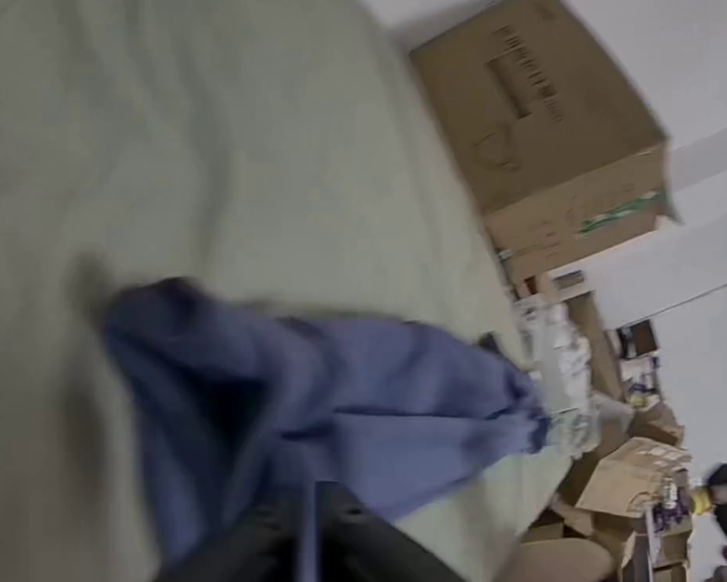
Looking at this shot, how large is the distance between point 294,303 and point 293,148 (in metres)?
0.134

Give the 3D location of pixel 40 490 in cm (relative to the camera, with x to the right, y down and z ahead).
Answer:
(-8.9, 5.7, 9.5)

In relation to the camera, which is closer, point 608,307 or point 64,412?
point 64,412

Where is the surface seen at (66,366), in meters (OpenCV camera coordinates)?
(-0.092, 0.024, 0.117)

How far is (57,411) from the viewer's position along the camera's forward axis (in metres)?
0.110

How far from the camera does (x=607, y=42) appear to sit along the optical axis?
1.289m

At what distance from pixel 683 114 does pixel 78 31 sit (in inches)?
93.10

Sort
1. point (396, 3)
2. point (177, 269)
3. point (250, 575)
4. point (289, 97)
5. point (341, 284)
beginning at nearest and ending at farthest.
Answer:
point (250, 575)
point (177, 269)
point (341, 284)
point (289, 97)
point (396, 3)

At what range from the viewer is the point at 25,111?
13.1 cm

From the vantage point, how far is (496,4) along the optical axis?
1114 mm

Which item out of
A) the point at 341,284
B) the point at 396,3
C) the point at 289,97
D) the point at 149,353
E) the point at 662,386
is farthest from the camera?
the point at 662,386

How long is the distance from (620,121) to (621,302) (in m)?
2.375

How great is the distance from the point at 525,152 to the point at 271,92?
82.3 cm

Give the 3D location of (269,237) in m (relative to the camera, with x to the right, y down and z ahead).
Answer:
(-0.052, -0.030, 0.244)

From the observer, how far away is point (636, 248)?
2.779m

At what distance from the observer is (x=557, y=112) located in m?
0.966

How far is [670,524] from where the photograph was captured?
2.218 meters

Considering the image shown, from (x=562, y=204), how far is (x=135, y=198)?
1.034 meters

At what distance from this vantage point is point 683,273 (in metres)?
2.678

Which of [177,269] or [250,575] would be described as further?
[177,269]

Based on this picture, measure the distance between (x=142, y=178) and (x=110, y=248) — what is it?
0.044m

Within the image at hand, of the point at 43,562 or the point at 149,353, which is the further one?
the point at 149,353

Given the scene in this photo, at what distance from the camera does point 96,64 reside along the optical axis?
0.171 metres
